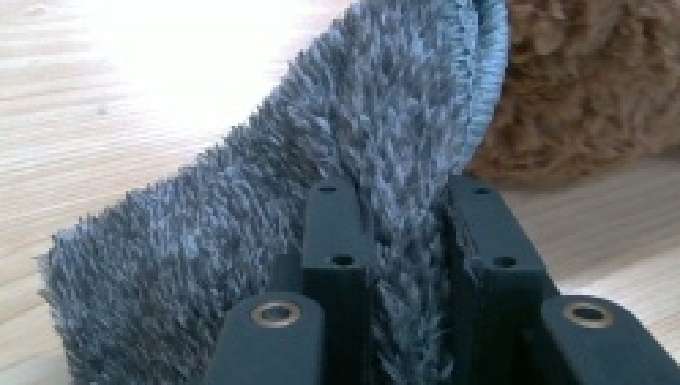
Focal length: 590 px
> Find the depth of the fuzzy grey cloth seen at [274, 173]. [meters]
0.130 m
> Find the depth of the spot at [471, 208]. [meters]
0.098 m
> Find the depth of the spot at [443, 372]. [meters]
0.090 m
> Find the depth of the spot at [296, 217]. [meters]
0.123 m
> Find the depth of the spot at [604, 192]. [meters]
0.268 m
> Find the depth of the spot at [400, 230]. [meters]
0.099 m
